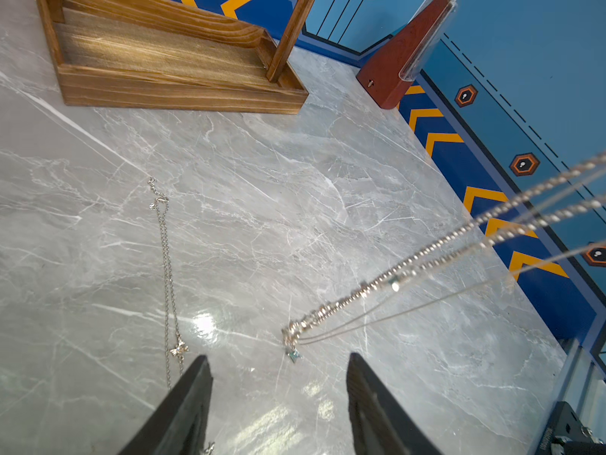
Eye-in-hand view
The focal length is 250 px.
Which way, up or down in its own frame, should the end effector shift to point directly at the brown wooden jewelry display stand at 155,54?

Up.

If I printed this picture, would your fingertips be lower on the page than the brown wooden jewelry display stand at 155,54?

Yes.

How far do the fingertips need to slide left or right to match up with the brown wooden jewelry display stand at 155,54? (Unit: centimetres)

15.9 centimetres left.

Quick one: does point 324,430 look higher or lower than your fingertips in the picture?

Lower.

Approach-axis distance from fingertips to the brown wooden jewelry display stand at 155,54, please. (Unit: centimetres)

32.0 centimetres.

